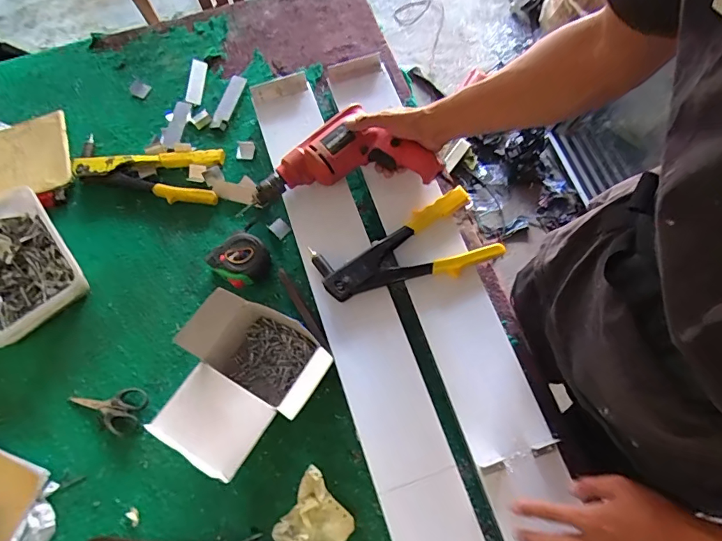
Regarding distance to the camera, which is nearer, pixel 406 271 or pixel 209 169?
pixel 406 271

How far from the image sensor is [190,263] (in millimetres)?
710

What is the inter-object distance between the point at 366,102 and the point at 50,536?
2.509 ft

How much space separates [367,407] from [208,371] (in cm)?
20.9

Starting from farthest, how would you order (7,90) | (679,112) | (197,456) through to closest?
(7,90) > (197,456) > (679,112)

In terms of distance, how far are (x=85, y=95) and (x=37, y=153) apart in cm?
13.9

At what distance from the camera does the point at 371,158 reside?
2.199 feet

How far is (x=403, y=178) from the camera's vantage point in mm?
710

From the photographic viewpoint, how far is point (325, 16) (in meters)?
0.906

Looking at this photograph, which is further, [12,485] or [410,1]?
[410,1]

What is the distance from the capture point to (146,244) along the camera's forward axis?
727 mm

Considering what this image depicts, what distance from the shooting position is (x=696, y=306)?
0.298m

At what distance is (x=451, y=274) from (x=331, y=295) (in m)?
0.169

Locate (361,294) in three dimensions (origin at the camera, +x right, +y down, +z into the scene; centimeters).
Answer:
(0.0, 3.3, 62.6)

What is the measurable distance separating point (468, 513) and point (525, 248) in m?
1.030

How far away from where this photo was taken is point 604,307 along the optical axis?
391 millimetres

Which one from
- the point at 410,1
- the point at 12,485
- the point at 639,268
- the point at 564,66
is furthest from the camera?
the point at 410,1

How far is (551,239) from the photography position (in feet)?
1.820

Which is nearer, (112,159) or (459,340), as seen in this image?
(459,340)

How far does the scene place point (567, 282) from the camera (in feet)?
1.569

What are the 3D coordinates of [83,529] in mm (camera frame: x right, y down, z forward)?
(-357, 334, 578)

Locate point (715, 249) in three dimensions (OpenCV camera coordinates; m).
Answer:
(0.224, -0.013, 0.284)

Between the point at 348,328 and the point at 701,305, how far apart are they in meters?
0.410
